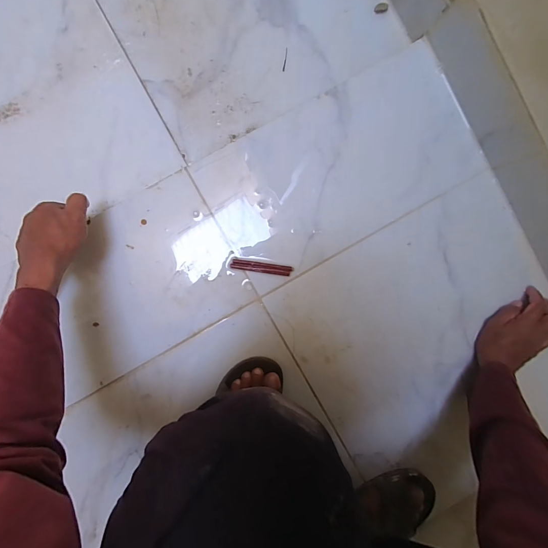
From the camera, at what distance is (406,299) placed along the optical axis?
0.555 m

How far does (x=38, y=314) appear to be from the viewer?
13.61 inches

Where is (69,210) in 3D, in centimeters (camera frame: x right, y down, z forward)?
(-27.9, -8.6, 41.8)

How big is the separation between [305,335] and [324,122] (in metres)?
0.360

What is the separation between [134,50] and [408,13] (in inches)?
18.53

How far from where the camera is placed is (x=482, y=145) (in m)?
0.537

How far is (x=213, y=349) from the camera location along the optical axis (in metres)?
0.533

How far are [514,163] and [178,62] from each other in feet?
1.912

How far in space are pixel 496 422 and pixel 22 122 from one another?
86.2 cm

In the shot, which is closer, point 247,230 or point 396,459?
point 247,230

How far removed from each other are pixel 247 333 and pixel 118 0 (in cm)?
60.7

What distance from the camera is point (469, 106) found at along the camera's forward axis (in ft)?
1.700

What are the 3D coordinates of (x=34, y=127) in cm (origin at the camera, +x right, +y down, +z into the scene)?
(-40.3, -24.6, 51.2)

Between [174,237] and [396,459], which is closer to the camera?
[174,237]

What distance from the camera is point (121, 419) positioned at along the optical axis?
0.516m

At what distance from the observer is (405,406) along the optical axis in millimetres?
563

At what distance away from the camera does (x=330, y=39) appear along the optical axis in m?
0.542

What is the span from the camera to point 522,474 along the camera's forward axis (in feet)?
1.252

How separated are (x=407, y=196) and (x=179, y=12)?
503mm

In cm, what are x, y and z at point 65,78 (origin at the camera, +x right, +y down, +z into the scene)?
(-35.1, -32.9, 51.2)
